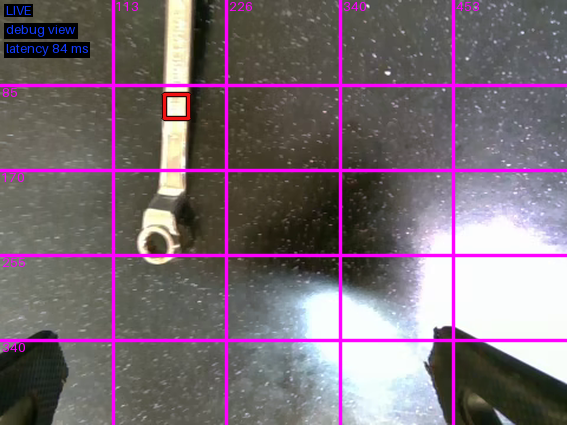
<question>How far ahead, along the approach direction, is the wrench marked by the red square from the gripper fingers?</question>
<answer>The wrench marked by the red square lies ahead of the gripper tips, along the gripper axis, by 0.099 m.</answer>
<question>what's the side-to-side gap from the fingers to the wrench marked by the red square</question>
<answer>The side-to-side move that centers the gripper on the wrench marked by the red square is 0.033 m to the left.</answer>
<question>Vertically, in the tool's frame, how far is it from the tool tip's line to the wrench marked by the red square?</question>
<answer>Viewed through the wrist-mounted camera, the wrench marked by the red square is displaced vertically from the gripper's boresight by 0.042 m up.</answer>
